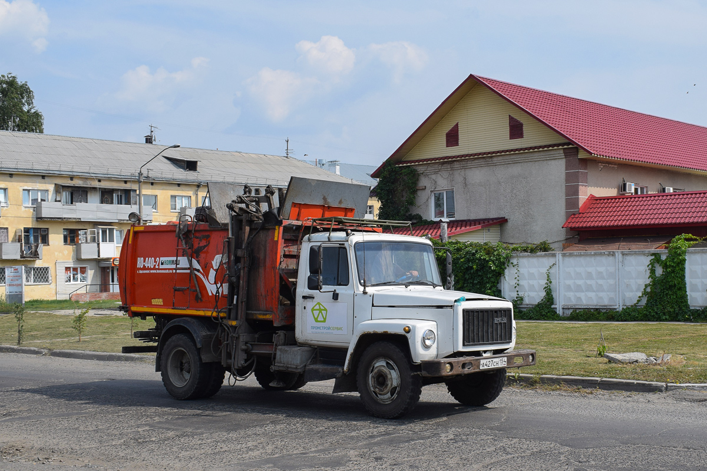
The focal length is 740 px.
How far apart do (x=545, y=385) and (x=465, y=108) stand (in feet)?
73.2

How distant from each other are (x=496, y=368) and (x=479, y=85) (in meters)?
24.1

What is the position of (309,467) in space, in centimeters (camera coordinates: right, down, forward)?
(-40, 211, 671)

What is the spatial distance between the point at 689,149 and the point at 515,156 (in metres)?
10.0

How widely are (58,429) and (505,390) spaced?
6434mm

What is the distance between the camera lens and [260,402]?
10.7 m

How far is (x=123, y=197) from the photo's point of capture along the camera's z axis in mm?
59375

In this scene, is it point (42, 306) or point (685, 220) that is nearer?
point (685, 220)

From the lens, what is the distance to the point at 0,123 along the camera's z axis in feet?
221

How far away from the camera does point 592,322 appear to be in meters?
21.0

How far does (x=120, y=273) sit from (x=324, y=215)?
3931 millimetres

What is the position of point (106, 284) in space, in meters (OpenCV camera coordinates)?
(-19.56, 3.85, 58.44)

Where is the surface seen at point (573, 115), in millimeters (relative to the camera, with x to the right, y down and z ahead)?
(9437, -5142, 31672)

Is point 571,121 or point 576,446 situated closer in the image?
point 576,446

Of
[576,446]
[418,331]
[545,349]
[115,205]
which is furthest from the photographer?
[115,205]

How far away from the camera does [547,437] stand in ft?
25.4

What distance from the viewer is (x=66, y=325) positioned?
26.5m

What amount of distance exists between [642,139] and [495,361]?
26259 millimetres

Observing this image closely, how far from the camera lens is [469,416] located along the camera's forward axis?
9.10 metres

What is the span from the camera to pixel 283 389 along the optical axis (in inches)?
472

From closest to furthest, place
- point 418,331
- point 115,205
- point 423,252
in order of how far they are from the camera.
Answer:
point 418,331 → point 423,252 → point 115,205

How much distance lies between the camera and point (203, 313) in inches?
438
